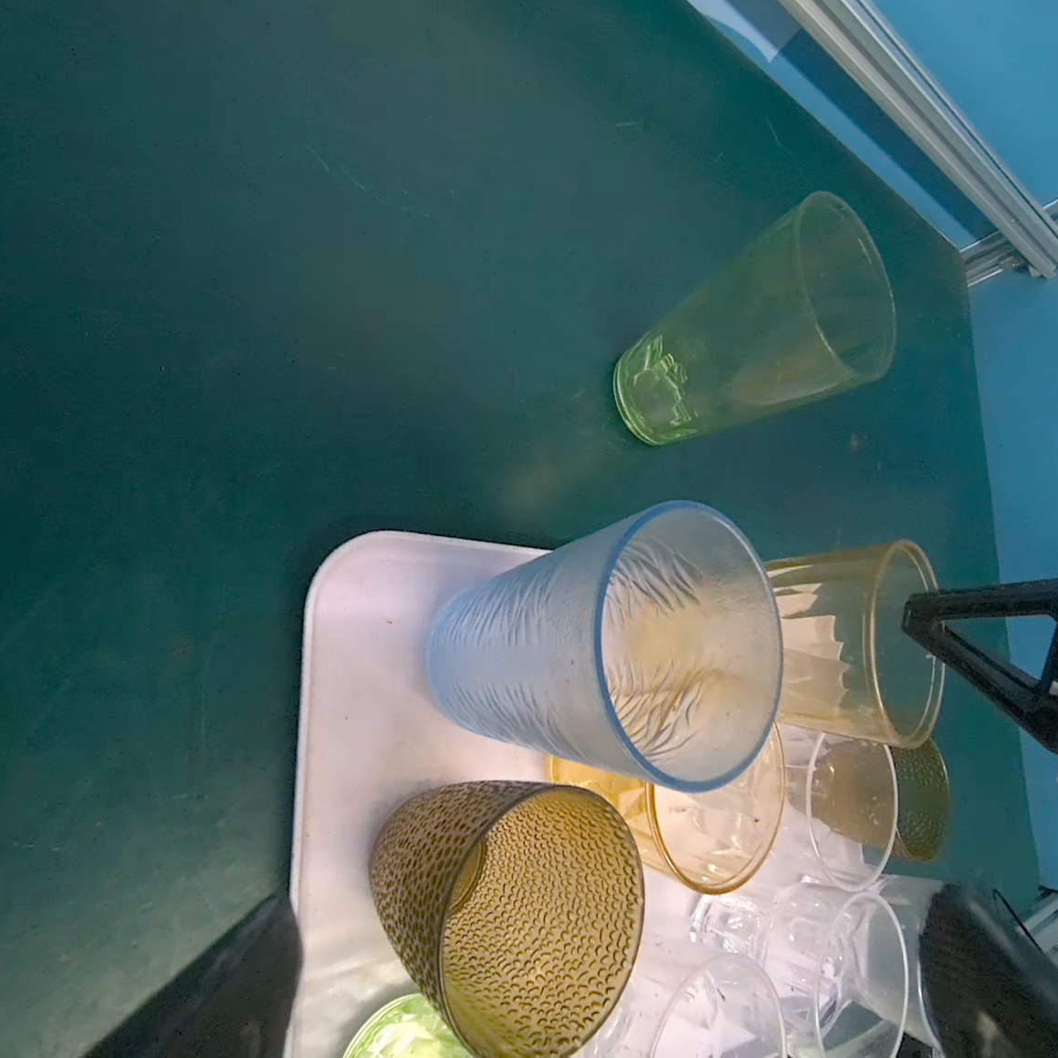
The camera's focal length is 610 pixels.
- Determine the physical width of the tall green tumbler.
- 3 inches.
- From the camera, how far is the tall green tumbler?
- 11 inches.
